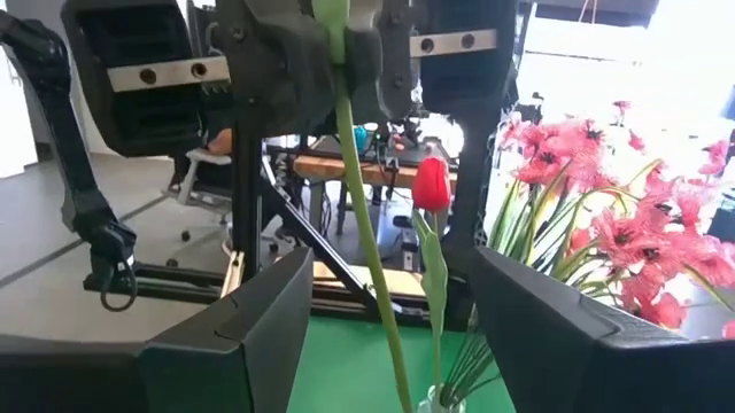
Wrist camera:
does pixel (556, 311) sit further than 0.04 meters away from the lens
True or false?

true

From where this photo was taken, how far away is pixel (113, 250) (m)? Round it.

about 0.6 meters

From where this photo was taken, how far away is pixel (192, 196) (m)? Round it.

about 2.3 meters

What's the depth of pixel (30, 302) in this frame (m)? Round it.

about 1.8 meters

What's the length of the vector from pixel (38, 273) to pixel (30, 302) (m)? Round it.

about 0.3 meters

